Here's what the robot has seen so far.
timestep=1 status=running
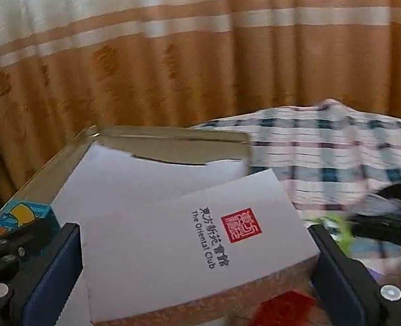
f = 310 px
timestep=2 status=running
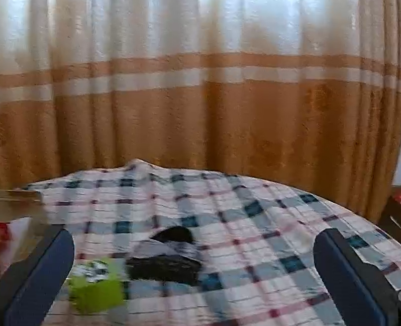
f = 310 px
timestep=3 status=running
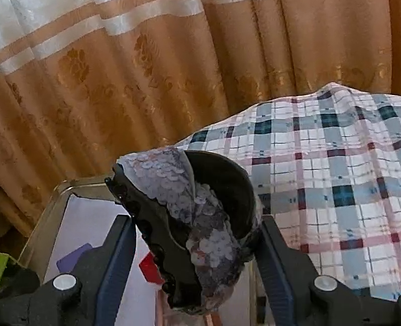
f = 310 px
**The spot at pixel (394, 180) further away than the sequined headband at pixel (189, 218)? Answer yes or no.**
Yes

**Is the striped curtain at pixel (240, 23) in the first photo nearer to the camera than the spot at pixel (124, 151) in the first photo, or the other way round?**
That would be the spot at pixel (124, 151) in the first photo.

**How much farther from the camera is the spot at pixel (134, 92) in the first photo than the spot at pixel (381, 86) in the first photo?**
0.255 m behind.

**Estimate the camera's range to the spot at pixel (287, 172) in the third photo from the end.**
The spot at pixel (287, 172) in the third photo from the end sits about 0.335 m away.

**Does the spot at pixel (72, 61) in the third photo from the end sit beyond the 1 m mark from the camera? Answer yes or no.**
No

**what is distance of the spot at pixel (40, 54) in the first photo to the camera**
Its depth is about 0.698 m.

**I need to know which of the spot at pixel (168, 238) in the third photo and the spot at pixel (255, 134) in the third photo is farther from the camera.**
That would be the spot at pixel (255, 134) in the third photo.

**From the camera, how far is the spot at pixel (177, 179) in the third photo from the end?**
0.333 m from the camera.

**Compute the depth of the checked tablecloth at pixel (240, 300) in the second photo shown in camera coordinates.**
0.243 m or so.

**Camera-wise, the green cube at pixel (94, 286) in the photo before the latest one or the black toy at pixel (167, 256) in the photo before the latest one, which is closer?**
The green cube is closer.

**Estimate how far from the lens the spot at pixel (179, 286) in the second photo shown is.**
About 0.261 m.

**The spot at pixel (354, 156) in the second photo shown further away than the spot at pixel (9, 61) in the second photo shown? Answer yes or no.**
Yes

